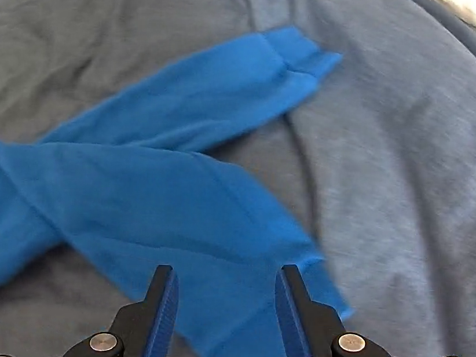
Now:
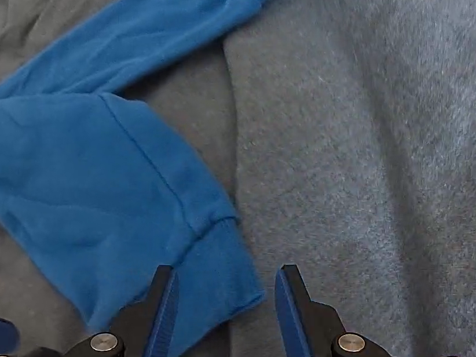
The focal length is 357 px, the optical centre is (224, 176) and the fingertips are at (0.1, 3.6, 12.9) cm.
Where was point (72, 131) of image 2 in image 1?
[168, 184]
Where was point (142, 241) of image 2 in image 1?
[248, 277]
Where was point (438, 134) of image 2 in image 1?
[458, 199]
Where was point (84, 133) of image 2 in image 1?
[181, 187]
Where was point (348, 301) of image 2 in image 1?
[399, 316]
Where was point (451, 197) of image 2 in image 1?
[465, 241]
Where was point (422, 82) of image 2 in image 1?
[448, 161]
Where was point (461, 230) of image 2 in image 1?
[472, 263]
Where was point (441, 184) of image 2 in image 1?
[459, 232]
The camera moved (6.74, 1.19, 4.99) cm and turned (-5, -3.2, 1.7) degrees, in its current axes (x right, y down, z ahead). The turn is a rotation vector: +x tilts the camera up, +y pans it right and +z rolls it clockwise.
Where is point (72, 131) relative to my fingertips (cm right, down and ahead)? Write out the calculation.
Same point in image 1: (168, 184)
Lens distortion: too large to triangulate
Depth ≈ 20.4 cm
Right of the camera ≈ -9.3 cm
Down from the camera ≈ -2.8 cm
Offset = (right, down, depth) − fingertips = (-9.3, -2.8, 20.4) − (0.1, 3.6, 12.9) = (-9.4, -6.4, 7.5) cm
Is that point where the fingertips would close? no
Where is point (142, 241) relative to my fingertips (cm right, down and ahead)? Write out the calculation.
Same point in image 1: (248, 277)
Lens distortion: small
Corrected for the turn = (248, 277) rotated by (5, 3.2, -1.7) degrees = (270, 244)
Disparity in x = 270 − 142 = 128 px
Pixels from centre = 270 − 224 = 46 px
Depth = (focal length × move right − pixels from centre × move ahead) / disparity = (357 × 6.74 − 46 × 4.99) / 128 = (2406.18 − 229.54) / 128 = 2176.64 / 128 = 17.0 cm
Right of the camera = (x − centre x) × depth / focal length = (142 − 224) × 17.0 / 357 = -3.9 cm
Down from the camera = (y − centre y) × depth / focal length = (241 − 176) × 17.0 / 357 = 3.1 cm
Offset = (right, down, depth) − fingertips = (-3.9, 3.1, 17.0) − (0.1, 3.6, 12.9) = (-4.0, -0.5, 4.1) cm
Is that point where the fingertips would close? no
